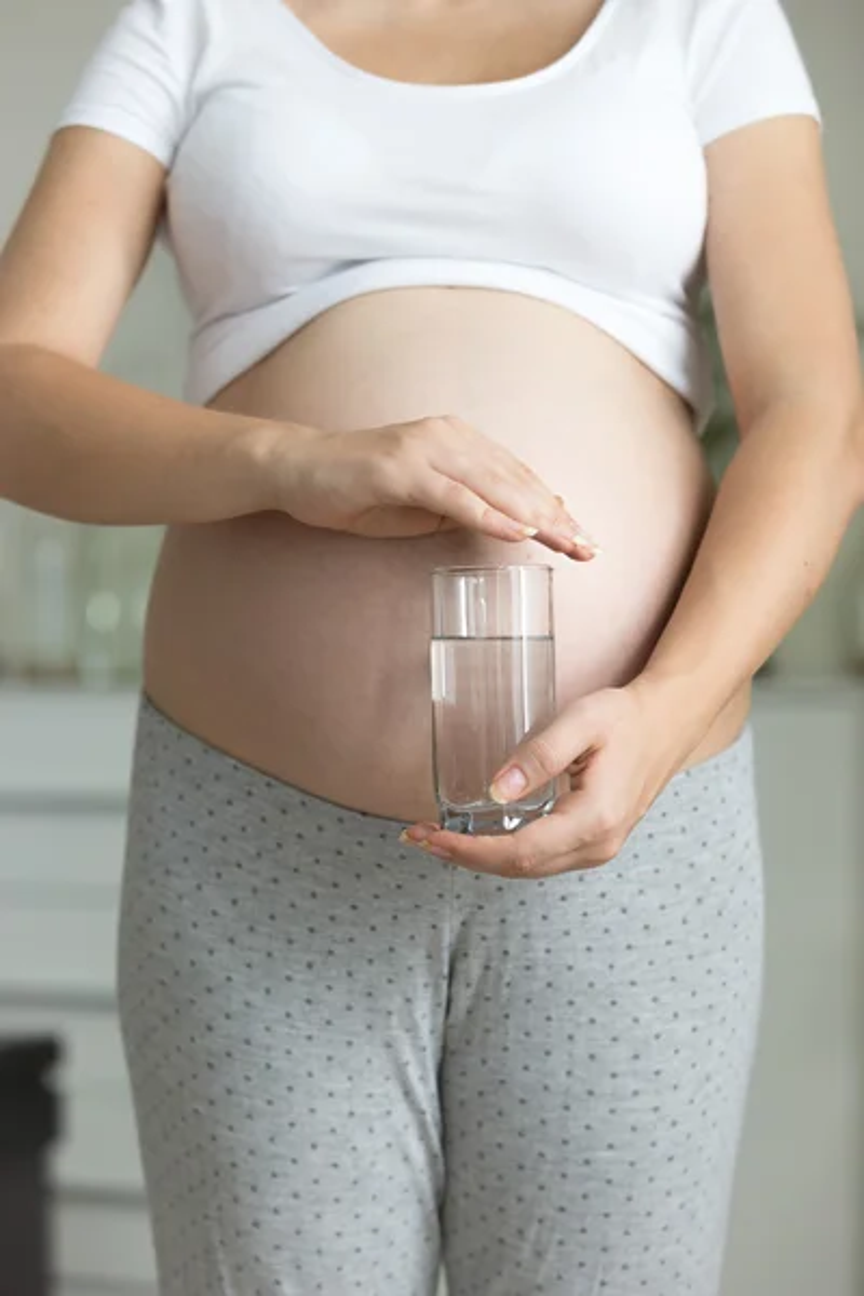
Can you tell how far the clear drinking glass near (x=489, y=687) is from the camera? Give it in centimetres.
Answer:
134 cm
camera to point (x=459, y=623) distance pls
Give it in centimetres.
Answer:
135 cm
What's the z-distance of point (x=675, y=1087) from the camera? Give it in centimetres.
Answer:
145 cm
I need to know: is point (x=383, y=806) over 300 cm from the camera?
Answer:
No
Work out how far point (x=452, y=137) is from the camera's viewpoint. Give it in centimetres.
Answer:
152 cm
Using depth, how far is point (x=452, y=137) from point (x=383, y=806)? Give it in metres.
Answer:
0.39 m
